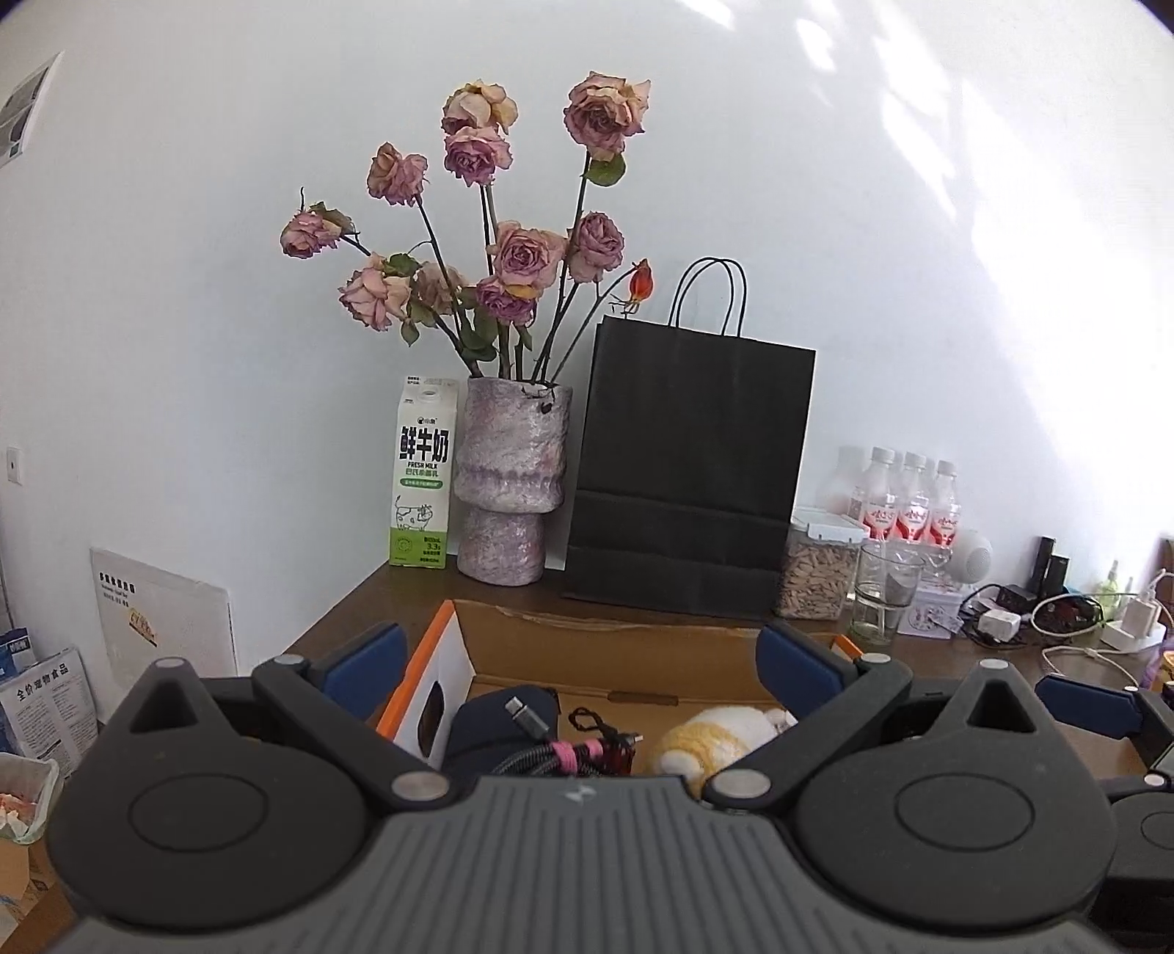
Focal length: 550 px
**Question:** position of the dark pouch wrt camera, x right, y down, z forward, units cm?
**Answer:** (-5.3, 13.6, 29.8)

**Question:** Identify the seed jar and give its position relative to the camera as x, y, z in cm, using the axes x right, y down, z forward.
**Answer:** (28.7, 9.1, 62.1)

